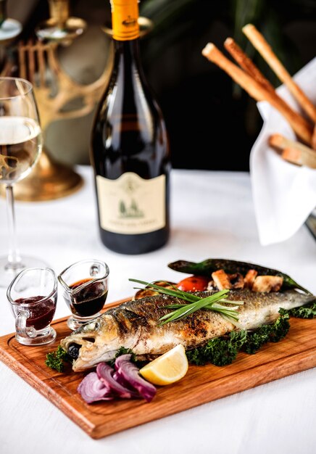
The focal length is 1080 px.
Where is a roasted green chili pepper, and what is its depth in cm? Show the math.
Position in the image: (230, 270)
Endpoints: (168, 264), (310, 293)
Apparent span = sqrt((310 - 168)**2 + (293 - 264)**2) = 145 px
True span ~ 14.4 cm
Distance = focal length * true span / apparent span = 1080 * 14.4 / 145 = 107.3 cm
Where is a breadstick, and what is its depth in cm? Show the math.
Position in the image: (259, 92)
Endpoints: (205, 47), (311, 134)
Apparent span = sqrt((311 - 205)**2 + (134 - 47)**2) = 137 px
True span ~ 14.8 cm
Distance = focal length * true span / apparent span = 1080 * 14.8 / 137 = 116.7 cm
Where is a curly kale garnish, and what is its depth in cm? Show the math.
Position in the image: (238, 343)
Endpoints: (189, 361), (289, 324)
Apparent span = sqrt((289 - 189)**2 + (361 - 324)**2) = 107 px
True span ~ 9.6 cm
Distance = focal length * true span / apparent span = 1080 * 9.6 / 107 = 96.9 cm
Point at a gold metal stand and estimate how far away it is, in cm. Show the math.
Position in the image: (48, 181)
Endpoints: (2, 192), (79, 175)
Apparent span = sqrt((79 - 2)**2 + (192 - 175)**2) = 79 px
True span ~ 9.7 cm
Distance = focal length * true span / apparent span = 1080 * 9.7 / 79 = 132.6 cm
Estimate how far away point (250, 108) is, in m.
1.421
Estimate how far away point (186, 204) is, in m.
1.319
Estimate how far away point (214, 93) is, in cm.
142.8
